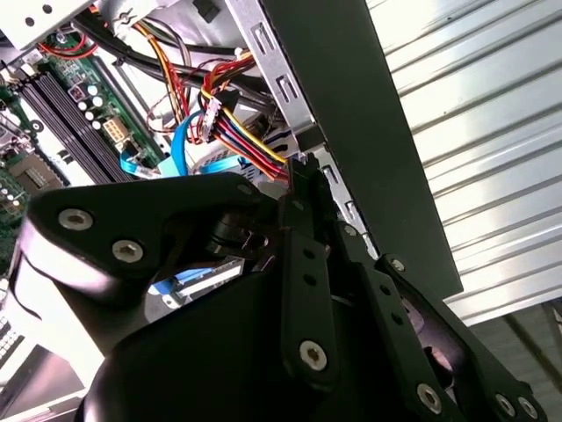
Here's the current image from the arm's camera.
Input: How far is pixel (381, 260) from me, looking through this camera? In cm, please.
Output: 12.1 cm
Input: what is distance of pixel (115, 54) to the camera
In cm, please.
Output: 24.4 cm
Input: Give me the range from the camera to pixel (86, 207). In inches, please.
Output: 3.0 in
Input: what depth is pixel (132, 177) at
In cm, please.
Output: 33.1 cm
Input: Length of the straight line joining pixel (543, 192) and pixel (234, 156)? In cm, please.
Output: 33.3 cm
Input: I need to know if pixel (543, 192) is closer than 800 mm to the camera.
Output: yes
